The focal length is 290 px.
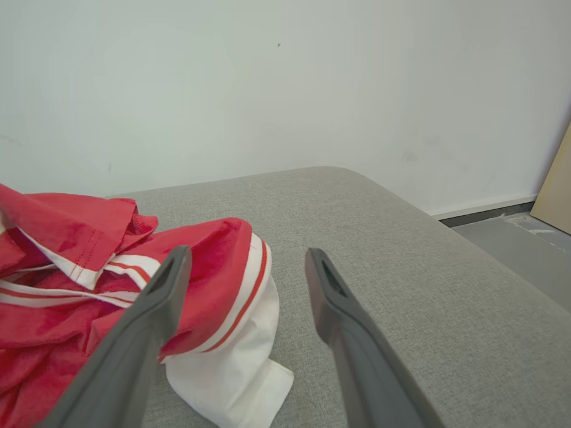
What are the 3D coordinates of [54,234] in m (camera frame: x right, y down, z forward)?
(-0.141, 0.013, 0.162)

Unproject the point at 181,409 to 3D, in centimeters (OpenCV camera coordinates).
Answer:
(-6.3, 11.9, 17.0)

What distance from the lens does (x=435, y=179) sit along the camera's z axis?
0.890 meters

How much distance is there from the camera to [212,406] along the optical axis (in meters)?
0.164

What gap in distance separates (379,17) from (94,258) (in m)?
0.697

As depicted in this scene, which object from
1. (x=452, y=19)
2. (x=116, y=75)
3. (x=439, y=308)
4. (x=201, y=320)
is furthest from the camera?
(x=452, y=19)

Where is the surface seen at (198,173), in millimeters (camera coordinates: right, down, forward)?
(-197, -91, 647)

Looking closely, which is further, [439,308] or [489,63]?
[489,63]

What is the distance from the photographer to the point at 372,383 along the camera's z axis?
2.60 inches

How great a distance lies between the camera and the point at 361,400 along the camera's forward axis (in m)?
0.065

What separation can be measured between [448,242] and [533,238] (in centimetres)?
85.6

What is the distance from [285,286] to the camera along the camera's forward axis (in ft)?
0.834

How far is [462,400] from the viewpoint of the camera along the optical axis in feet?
0.635

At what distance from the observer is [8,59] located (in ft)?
1.423

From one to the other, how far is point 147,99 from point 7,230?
0.462 m

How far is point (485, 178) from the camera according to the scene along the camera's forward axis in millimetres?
960

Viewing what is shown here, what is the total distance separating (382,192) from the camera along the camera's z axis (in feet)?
1.489

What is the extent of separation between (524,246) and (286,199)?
2.916 feet

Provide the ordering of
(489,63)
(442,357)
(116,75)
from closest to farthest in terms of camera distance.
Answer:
(442,357)
(116,75)
(489,63)

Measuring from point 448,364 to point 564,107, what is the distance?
108.3 cm

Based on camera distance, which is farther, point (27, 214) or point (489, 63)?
point (489, 63)

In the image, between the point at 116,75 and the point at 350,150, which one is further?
the point at 350,150
